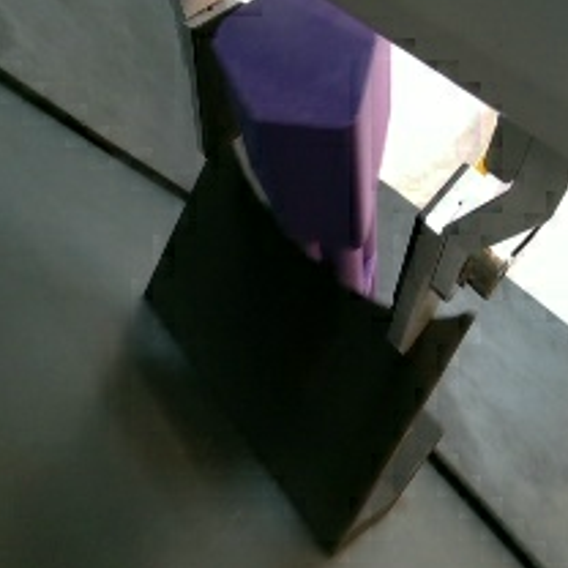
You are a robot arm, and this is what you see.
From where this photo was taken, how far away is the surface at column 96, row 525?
0.087 m.
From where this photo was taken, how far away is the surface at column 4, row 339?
0.110 m.
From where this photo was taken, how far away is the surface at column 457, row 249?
0.135 m.
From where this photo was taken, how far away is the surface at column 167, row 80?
0.454 m.
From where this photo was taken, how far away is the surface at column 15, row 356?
0.108 m.
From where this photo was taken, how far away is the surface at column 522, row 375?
0.384 m.
